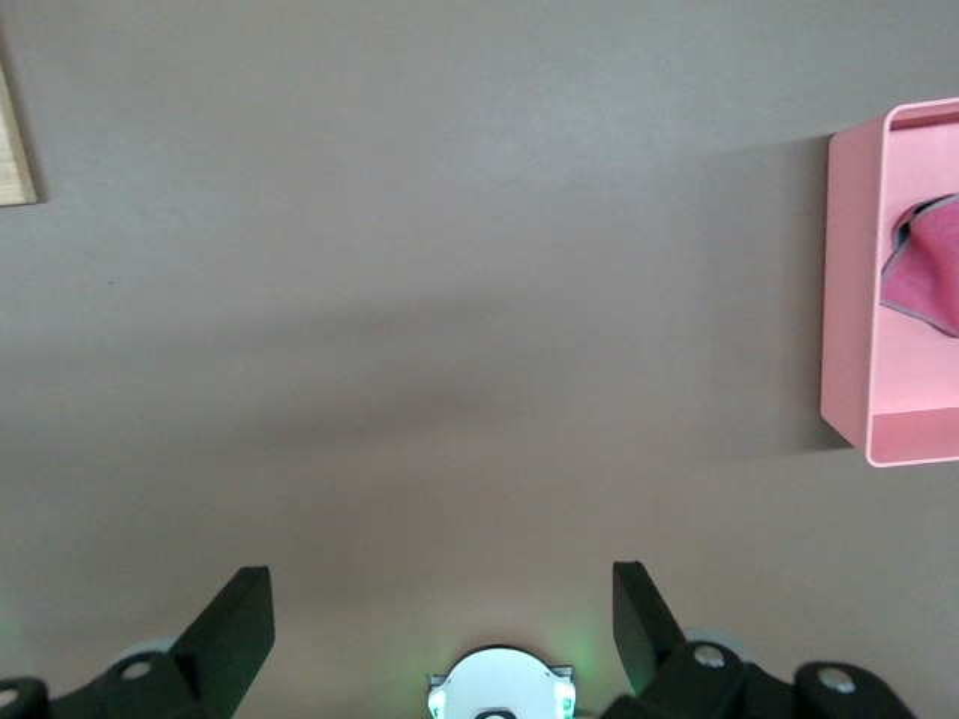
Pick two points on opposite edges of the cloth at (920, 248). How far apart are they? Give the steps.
Actual size: about 11.6 cm
Edges: (920, 204), (920, 318)
Apparent size = 318 - 204 = 114 px
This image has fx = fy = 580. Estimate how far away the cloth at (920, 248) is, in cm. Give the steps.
Depth = focal length * actual size / apparent size = 580 * 11.6 / 114 = 59.0 cm
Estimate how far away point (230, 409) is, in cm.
65.4
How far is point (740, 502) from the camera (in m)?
0.668
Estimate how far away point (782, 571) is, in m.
0.689
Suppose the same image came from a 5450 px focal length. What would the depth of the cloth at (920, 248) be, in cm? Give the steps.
Depth = focal length * actual size / apparent size = 5450 * 11.6 / 114 = 554.6 cm
